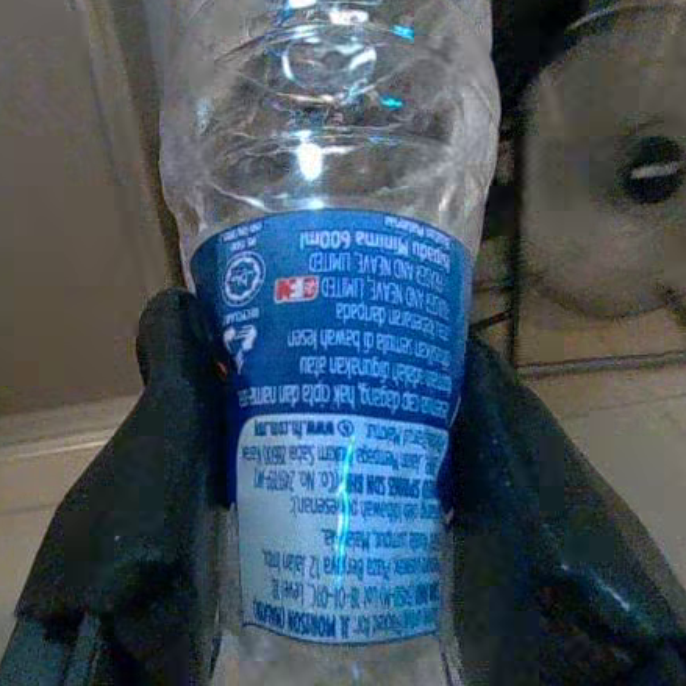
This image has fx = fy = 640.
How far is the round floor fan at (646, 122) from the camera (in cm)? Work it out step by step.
True size ~ 43.7 cm
Opposite edges: (624, 314), (660, 6)
Apparent size = sqrt((660 - 624)**2 + (314 - 6)**2) = 310 px
Depth = focal length * true size / apparent size = 640 * 43.7 / 310 = 90.2 cm
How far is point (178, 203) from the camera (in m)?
0.094
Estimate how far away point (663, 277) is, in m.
0.958
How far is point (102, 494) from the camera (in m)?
0.062
